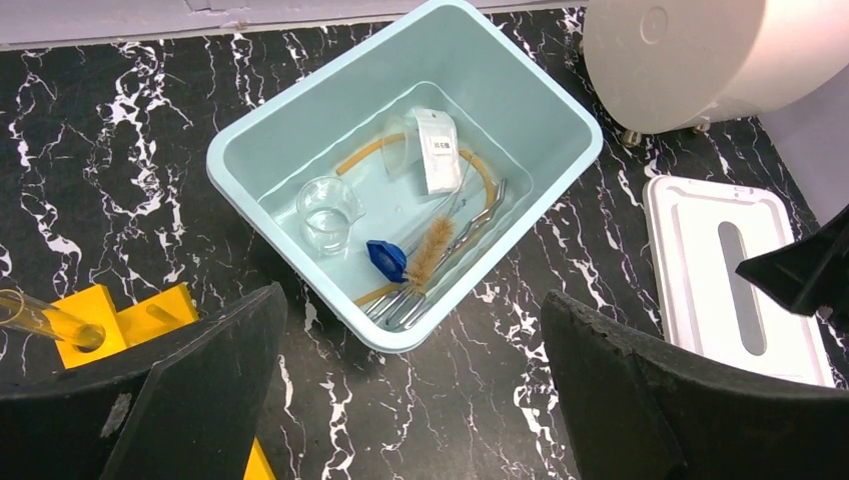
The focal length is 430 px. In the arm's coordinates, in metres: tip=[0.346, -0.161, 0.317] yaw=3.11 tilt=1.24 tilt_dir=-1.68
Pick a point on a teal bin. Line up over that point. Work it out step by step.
Teal bin: at (438, 62)
Going straight down, the gripper lands at: (347, 366)
Error right in the image ≈ 0.073 m
Error up in the image ≈ 0.314 m
Image right, in the arm's axes = (cos(yaw), sin(yaw)) = (cos(3.11), sin(3.11)) = (-1.000, 0.032)
Image up, in the arm's axes = (-sin(yaw), cos(yaw)) = (-0.032, -1.000)
Move = error right × image right + error up × image up = 0.073 × (-1.000, 0.032) + 0.314 × (-0.032, -1.000) = (-0.083, -0.312) m
Target = tip + move = (0.346, -0.161) + (-0.083, -0.312) = (0.263, -0.473) m
Length of the move = √((-0.083)² + (-0.312)²) = 0.323 m
Lined up before moving (within 0.02 m)? 0.323 ≥ 0.02, so no
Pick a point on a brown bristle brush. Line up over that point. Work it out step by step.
Brown bristle brush: at (441, 232)
Going straight down, the gripper lands at: (347, 366)
Error right in the image ≈ 0.082 m
Error up in the image ≈ 0.129 m
Image right, in the arm's axes = (cos(yaw), sin(yaw)) = (cos(3.11), sin(3.11)) = (-1.000, 0.032)
Image up, in the arm's axes = (-sin(yaw), cos(yaw)) = (-0.032, -1.000)
Move = error right × image right + error up × image up = 0.082 × (-1.000, 0.032) + 0.129 × (-0.032, -1.000) = (-0.086, -0.126) m
Target = tip + move = (0.346, -0.161) + (-0.086, -0.126) = (0.260, -0.287) m
Length of the move = √((-0.086)² + (-0.126)²) = 0.153 m
Lined up before moving (within 0.02 m)? 0.153 ≥ 0.02, so no
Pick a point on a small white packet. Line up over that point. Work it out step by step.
Small white packet: at (438, 130)
Going straight down, the gripper lands at: (347, 366)
Error right in the image ≈ 0.082 m
Error up in the image ≈ 0.253 m
Image right, in the arm's axes = (cos(yaw), sin(yaw)) = (cos(3.11), sin(3.11)) = (-1.000, 0.032)
Image up, in the arm's axes = (-sin(yaw), cos(yaw)) = (-0.032, -1.000)
Move = error right × image right + error up × image up = 0.082 × (-1.000, 0.032) + 0.253 × (-0.032, -1.000) = (-0.090, -0.250) m
Target = tip + move = (0.346, -0.161) + (-0.090, -0.250) = (0.256, -0.411) m
Length of the move = √((-0.090)² + (-0.250)²) = 0.266 m
Lined up before moving (within 0.02 m)? 0.266 ≥ 0.02, so no
